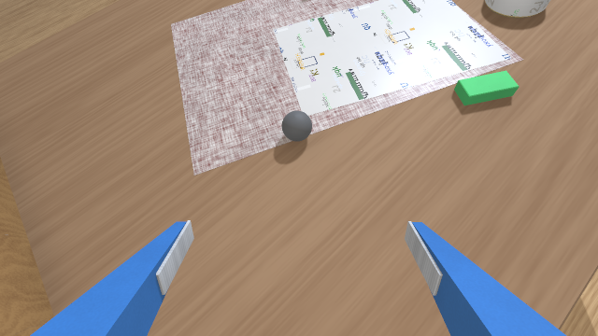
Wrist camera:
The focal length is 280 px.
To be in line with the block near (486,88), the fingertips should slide 228 mm to the right.
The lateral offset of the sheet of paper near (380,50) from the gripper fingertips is 123 mm to the right.
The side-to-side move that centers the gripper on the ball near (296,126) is 3 mm to the left.
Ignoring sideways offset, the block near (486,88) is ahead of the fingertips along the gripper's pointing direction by 236 mm.
